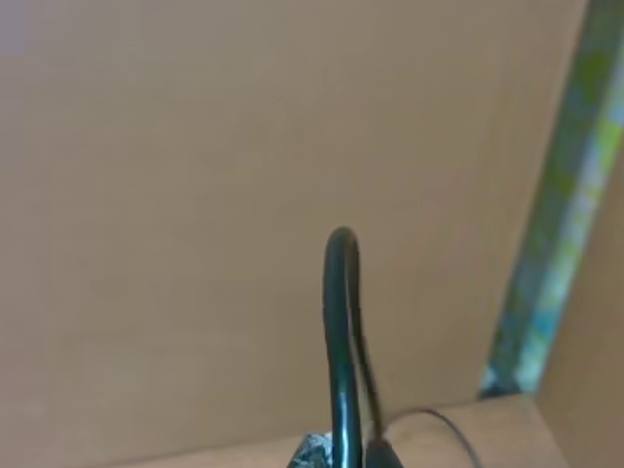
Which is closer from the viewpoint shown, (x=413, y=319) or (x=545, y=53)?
(x=545, y=53)

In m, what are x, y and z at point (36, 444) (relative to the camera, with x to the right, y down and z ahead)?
(-0.278, 0.213, 0.591)

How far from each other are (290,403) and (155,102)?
35.7cm

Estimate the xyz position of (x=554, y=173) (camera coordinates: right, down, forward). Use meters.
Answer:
(0.227, -0.057, 0.518)

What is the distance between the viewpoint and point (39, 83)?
388mm

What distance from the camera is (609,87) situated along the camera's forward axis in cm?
45.9

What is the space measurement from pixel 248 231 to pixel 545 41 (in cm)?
27.4

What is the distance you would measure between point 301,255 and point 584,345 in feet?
1.010

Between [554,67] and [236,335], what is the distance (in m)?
0.362

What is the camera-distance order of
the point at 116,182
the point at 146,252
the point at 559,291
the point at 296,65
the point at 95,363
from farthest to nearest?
the point at 559,291
the point at 95,363
the point at 146,252
the point at 116,182
the point at 296,65

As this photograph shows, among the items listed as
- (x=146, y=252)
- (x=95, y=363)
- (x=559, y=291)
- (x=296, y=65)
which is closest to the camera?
(x=296, y=65)

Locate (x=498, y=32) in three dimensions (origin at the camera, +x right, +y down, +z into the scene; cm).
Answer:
(13.5, -14.6, 40.7)

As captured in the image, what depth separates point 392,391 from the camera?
636mm

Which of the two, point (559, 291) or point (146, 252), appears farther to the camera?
point (559, 291)

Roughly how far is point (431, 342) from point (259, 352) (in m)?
0.182

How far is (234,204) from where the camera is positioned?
0.462 m

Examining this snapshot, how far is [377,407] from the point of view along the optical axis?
25.04 inches

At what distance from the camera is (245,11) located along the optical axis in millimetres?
378

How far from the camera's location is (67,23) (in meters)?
0.369

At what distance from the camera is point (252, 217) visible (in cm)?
47.1

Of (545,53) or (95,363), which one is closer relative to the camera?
(545,53)

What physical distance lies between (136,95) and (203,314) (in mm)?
208

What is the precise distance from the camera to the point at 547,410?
64.8cm
